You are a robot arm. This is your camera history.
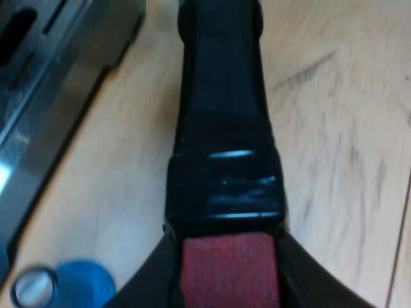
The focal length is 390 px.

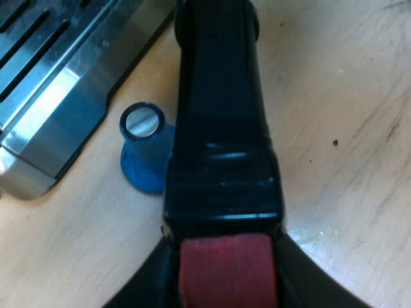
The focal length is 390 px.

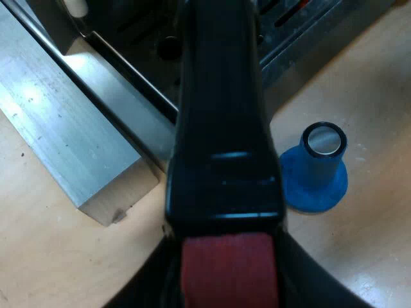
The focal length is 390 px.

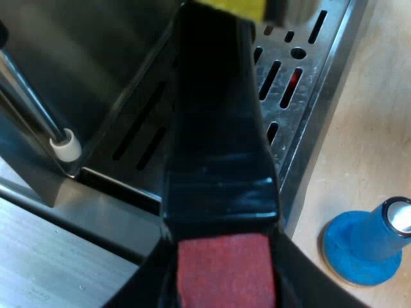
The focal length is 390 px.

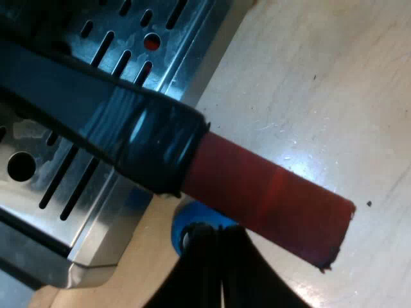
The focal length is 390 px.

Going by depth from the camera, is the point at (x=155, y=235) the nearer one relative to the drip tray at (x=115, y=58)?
No.
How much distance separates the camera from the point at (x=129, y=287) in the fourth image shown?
Approximately 2.9 inches.
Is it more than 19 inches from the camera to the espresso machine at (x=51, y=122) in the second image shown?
No.
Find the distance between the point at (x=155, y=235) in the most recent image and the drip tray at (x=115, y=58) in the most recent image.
Around 5.2 inches.
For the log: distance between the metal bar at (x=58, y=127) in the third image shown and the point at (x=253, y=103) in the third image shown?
The distance is about 8.0 inches.
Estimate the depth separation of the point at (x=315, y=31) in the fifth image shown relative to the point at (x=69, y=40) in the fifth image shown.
2.3 inches, approximately.
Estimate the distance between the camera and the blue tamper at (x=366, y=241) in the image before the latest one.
Its depth is about 9.1 inches.
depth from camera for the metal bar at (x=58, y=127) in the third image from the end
Around 10.4 inches.
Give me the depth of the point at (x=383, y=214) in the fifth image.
Roughly 11.7 inches.
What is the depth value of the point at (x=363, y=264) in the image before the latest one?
The camera is 9.7 inches from the point at (x=363, y=264) in the image before the latest one.
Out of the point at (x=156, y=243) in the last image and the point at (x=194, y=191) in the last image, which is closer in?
That's the point at (x=194, y=191) in the last image.
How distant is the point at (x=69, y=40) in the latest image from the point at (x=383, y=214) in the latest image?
The distance is about 10.1 inches.
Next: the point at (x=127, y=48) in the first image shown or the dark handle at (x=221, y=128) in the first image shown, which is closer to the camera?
The dark handle at (x=221, y=128) in the first image shown is nearer the lens.
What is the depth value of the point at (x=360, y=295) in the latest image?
Roughly 11.5 inches from the viewpoint.
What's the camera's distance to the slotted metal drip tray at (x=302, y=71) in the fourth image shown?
Somewhere near 10.6 inches.
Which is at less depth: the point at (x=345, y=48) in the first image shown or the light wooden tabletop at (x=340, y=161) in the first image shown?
That's the light wooden tabletop at (x=340, y=161) in the first image shown.
